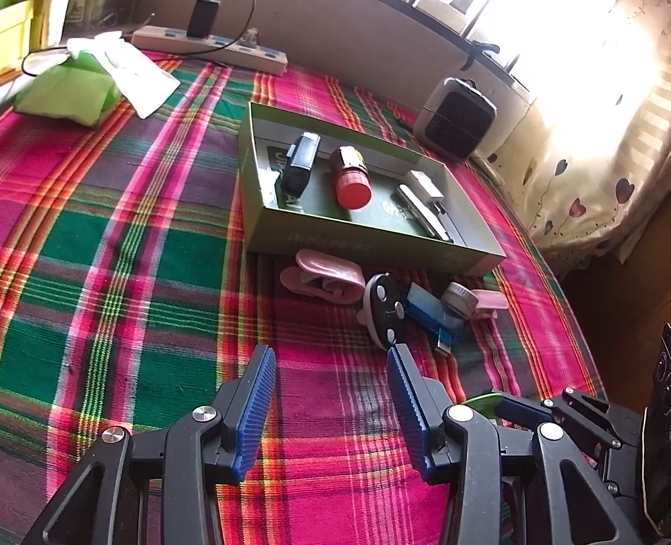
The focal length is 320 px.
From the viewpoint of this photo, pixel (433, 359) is 8.0 inches away.
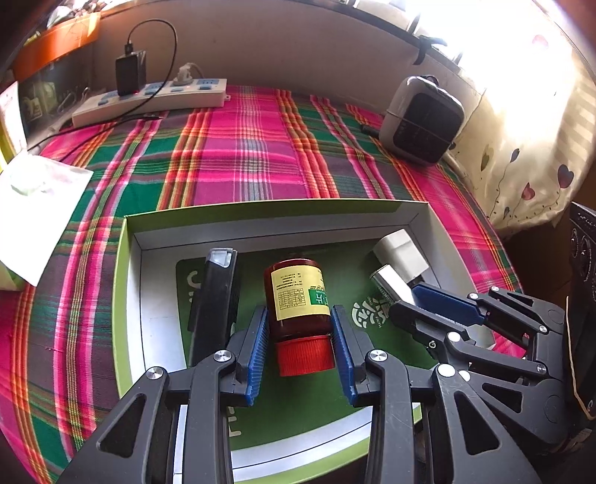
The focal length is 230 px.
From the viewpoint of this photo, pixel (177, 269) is 5.2 inches away.
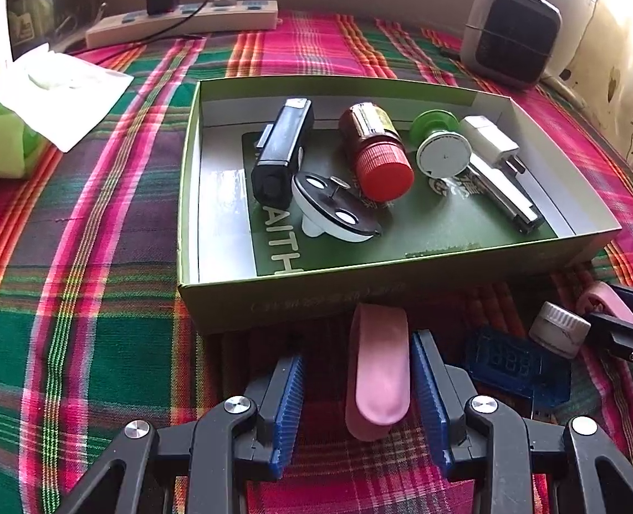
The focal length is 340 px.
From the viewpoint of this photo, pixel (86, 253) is 5.6 inches away.
